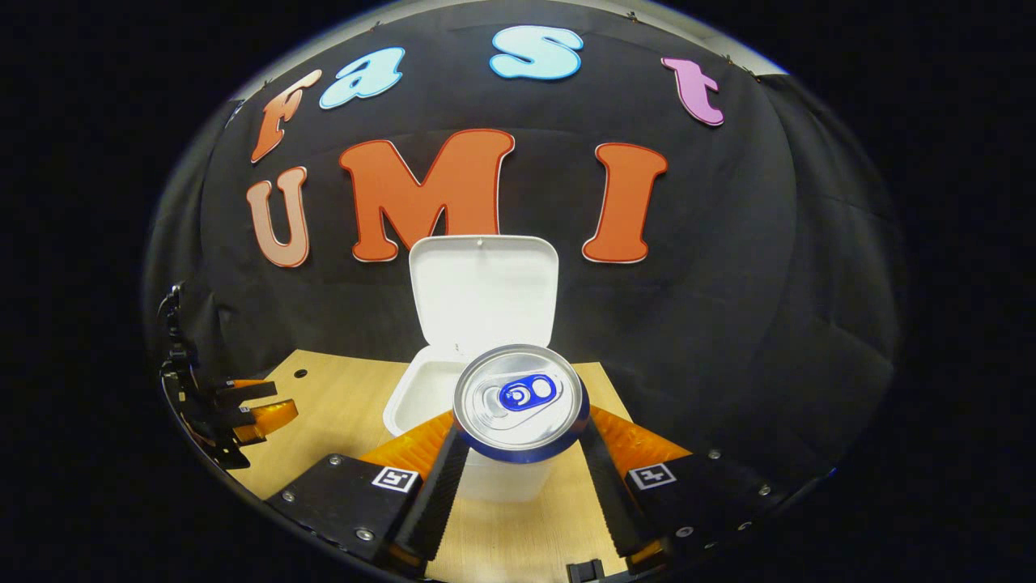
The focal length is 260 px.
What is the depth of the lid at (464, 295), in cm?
34.2
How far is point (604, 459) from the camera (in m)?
0.08
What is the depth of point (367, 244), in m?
0.44
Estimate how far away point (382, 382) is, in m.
0.59
